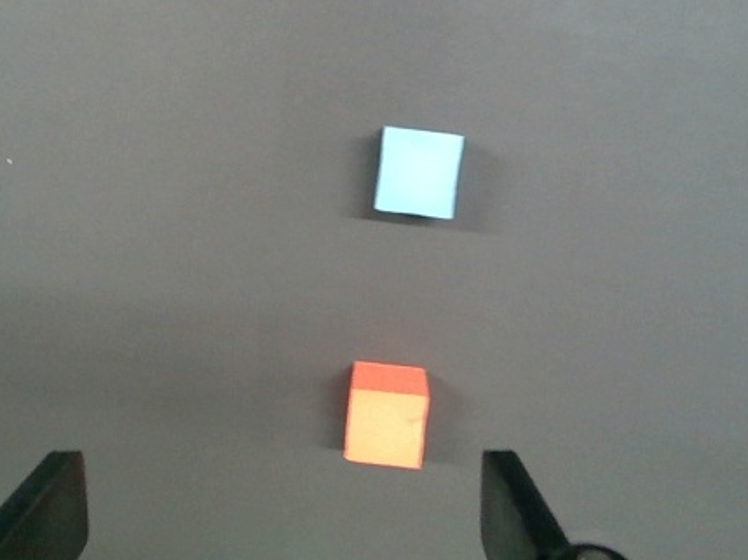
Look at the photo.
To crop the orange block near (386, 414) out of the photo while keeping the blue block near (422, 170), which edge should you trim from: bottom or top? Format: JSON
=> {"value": "bottom"}
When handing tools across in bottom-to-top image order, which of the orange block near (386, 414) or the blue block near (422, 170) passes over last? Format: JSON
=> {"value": "the blue block"}
